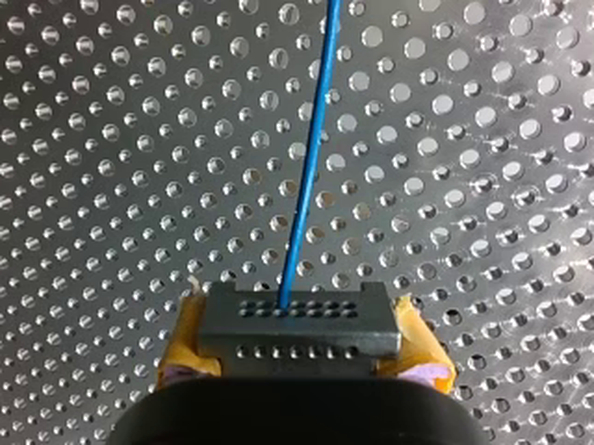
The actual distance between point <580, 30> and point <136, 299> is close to 26 cm.
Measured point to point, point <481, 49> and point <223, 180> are 14 cm apart.
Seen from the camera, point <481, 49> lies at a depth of 25 cm.
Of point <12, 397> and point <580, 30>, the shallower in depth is point <580, 30>.
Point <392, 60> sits 26 cm from the camera.
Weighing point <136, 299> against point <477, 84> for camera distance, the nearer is point <477, 84>.
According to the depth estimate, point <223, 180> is 29 cm from the camera.
